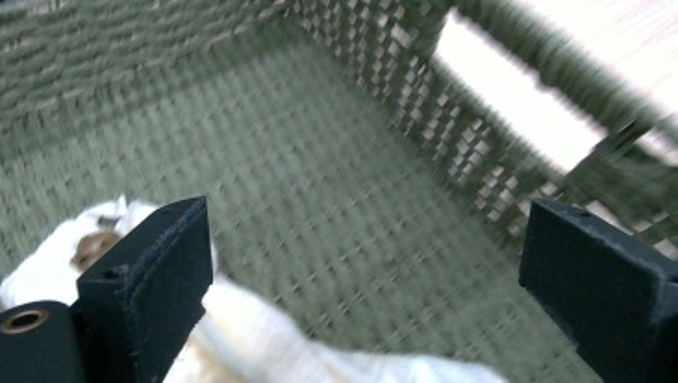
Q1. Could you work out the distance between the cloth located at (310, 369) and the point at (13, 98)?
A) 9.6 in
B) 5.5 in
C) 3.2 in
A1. A

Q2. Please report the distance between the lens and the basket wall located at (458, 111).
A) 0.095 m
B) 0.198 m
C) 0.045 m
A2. B

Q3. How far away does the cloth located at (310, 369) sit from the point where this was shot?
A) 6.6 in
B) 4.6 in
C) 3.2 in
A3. A

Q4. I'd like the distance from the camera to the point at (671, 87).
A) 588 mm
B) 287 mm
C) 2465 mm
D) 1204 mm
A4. B

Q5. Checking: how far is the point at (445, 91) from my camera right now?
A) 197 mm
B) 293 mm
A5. A

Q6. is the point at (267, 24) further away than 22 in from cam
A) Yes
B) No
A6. B

